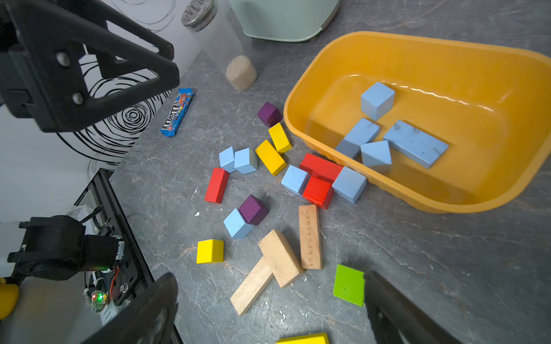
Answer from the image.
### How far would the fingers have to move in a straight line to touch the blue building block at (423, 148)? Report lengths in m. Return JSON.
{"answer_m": 0.234}

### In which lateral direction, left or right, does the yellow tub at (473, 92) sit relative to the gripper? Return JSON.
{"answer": "right"}

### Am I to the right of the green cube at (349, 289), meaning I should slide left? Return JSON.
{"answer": false}

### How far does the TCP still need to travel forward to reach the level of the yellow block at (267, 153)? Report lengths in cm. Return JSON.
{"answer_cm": 24.3}

